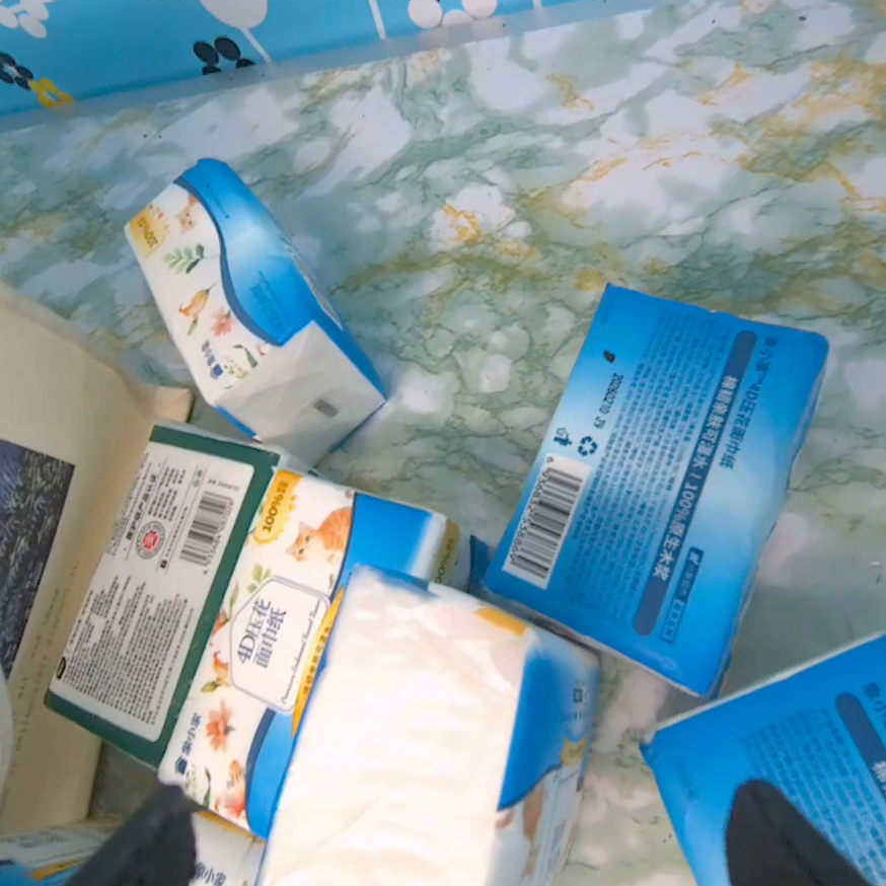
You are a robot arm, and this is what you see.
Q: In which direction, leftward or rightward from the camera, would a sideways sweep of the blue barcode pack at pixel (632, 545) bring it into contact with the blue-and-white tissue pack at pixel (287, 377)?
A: Leftward
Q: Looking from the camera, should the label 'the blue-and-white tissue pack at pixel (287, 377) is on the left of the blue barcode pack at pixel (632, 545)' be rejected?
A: No
